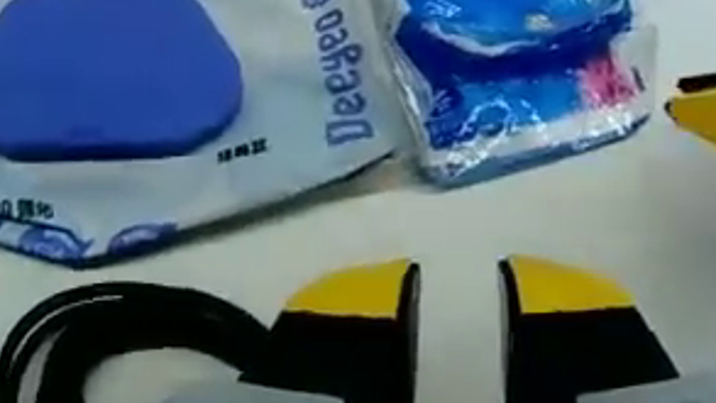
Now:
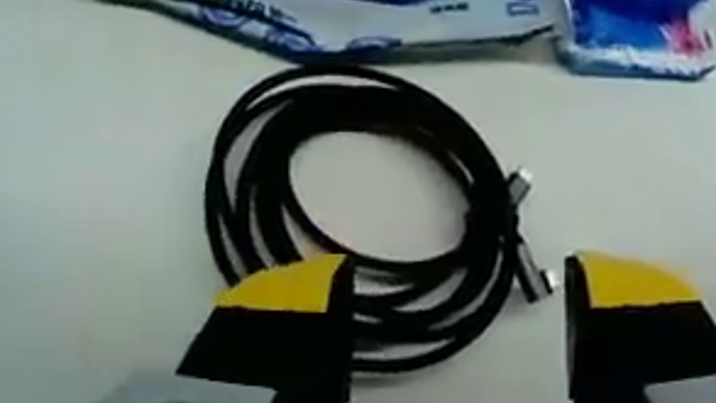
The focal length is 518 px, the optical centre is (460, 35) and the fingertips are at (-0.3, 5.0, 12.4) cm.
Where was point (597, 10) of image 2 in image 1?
[473, 87]
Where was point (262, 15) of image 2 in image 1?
[12, 217]
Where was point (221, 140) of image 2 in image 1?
out of view
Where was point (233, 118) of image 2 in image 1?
[2, 381]
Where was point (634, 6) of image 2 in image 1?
[528, 63]
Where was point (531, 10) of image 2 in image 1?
[361, 132]
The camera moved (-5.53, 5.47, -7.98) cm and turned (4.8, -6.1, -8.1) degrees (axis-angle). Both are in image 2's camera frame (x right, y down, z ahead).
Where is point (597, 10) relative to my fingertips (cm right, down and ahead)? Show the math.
Match in image 1: (473, 87)
Lens distortion: small
Corrected for the turn = (473, 87) rotated by (-4.8, 6.1, 8.1) degrees = (518, 137)
Shift in y = 137 − 10 = 127 px
Pixels from centre = 137 − 35 = 102 px
Depth = (focal length × move down − pixels from centre × move ahead) ÷ shift = (518 × 5.47 − 102 × (-7.98)) ÷ 127 = (2833.46 − (-813.96)) ÷ 127 = 3647.42 ÷ 127 = 28.7 cm
Right of the camera ≈ 7.8 cm
Down from the camera ≈ -1.4 cm
From the fingertips = (right, down, depth) − fingertips = (7.8, -1.4, 28.7) − (-0.3, 5.0, 12.4) = (8.1, -6.4, 16.3) cm
If I closed now, would that point be between the fingertips? no
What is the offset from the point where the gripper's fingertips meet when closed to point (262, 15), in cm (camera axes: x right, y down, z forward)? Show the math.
Match in image 1: (12, 217)
Lens distortion: too large to triangulate
Depth ≈ 19.8 cm
Right of the camera ≈ -8.0 cm
Down from the camera ≈ -0.8 cm
From the fingertips = (right, down, depth) − fingertips = (-8.0, -0.8, 19.8) − (-0.3, 5.0, 12.4) = (-7.7, -5.8, 7.4) cm
If I closed now, would that point be between the fingertips? no
